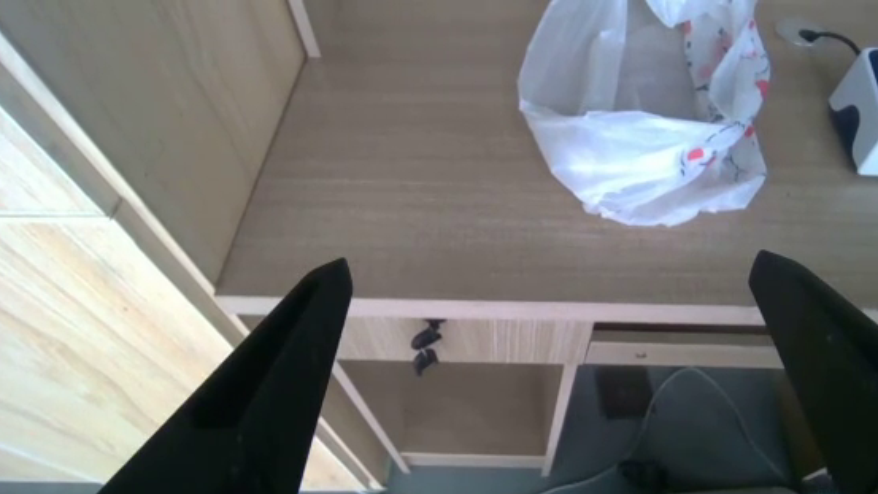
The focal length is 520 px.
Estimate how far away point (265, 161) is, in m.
0.508
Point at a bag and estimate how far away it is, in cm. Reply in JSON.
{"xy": [643, 78], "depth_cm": 57.2}
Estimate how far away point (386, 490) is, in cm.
103.6
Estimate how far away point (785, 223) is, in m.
0.475
